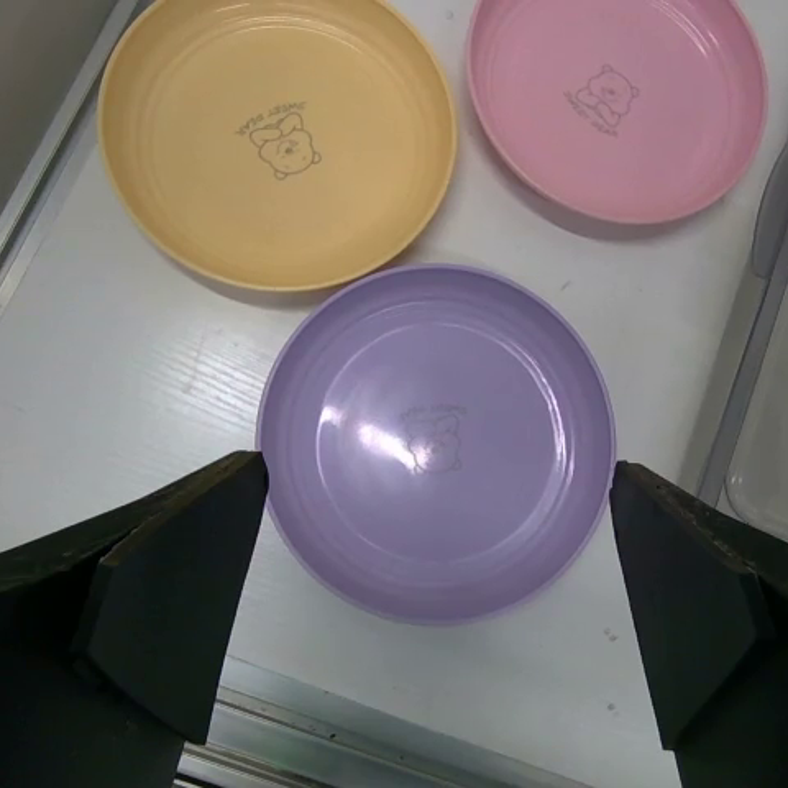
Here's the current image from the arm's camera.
(1) To get the lavender round plastic plate at (435, 417) over to the pink plate at (621, 105), would it have to go right or left in the image?
Solution: right
(2) To line up with the orange-yellow plate at (279, 132), should the gripper slide right or left?
Solution: left
(3) To get to the orange-yellow plate at (279, 132), what vertical direction in the photo does the lavender round plastic plate at (435, 417) need to move in?
Solution: up
(4) Moving the gripper 40 cm ahead, are its fingertips left short of the orange-yellow plate at (279, 132)?
Solution: No
